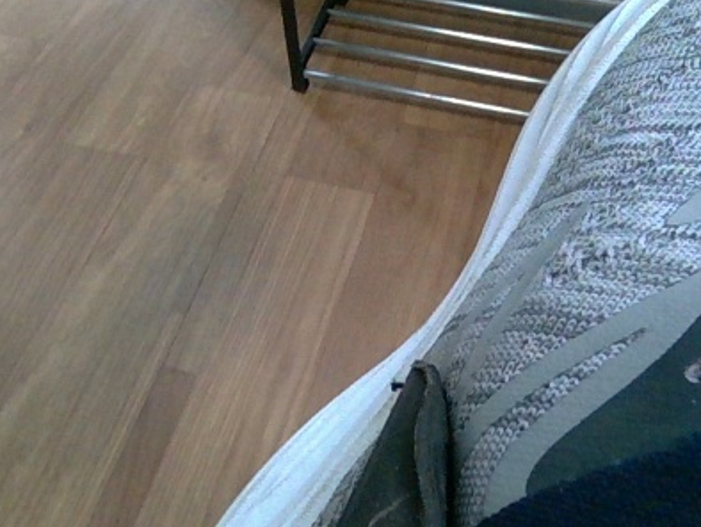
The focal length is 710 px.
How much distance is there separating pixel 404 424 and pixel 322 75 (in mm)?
789

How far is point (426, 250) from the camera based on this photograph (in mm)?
715

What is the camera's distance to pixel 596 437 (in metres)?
0.065

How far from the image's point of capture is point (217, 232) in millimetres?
743

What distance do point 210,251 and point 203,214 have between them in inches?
2.00

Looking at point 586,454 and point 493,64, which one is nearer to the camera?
point 586,454

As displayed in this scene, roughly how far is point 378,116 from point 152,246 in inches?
11.68

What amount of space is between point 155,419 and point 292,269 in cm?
18.9

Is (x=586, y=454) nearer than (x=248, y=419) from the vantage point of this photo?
Yes

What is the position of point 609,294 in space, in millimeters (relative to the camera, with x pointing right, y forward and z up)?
(30, 82, -4)

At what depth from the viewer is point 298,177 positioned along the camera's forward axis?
781 mm

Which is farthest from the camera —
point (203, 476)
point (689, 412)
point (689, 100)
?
point (203, 476)

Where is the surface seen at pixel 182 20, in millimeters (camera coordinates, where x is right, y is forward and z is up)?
(-227, 956, 328)

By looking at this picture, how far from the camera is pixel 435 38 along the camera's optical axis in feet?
2.925

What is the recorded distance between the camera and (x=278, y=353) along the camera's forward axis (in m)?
0.658

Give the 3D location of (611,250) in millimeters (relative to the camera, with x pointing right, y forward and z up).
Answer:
(33, 88, 2)

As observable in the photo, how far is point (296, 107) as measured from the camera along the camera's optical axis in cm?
84.4

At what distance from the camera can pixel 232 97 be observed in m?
0.861

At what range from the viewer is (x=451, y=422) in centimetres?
8.6

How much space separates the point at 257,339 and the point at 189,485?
5.54 inches

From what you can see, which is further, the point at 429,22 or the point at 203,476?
the point at 429,22

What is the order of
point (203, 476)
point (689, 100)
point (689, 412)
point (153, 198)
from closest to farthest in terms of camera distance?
point (689, 412) → point (689, 100) → point (203, 476) → point (153, 198)

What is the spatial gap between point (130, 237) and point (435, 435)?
703 millimetres
